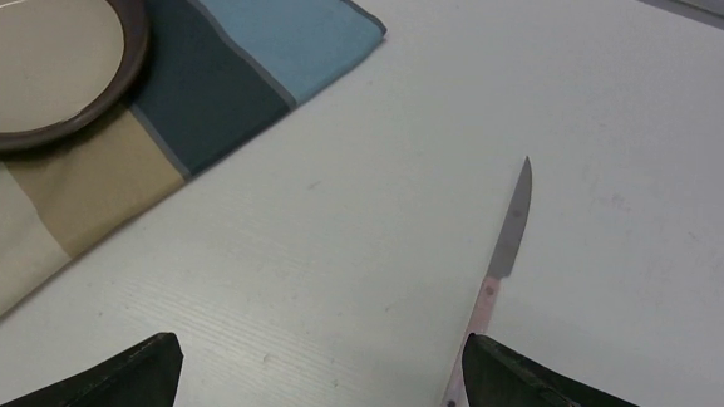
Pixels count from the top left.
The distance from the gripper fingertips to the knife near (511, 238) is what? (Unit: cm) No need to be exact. Around 29 centimeters to the knife near (511, 238).
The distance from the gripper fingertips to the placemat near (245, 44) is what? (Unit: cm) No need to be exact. Around 38 centimeters to the placemat near (245, 44).
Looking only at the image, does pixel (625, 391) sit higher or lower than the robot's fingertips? Pixel (625, 391) is lower in the image.
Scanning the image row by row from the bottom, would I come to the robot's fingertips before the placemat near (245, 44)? Yes.
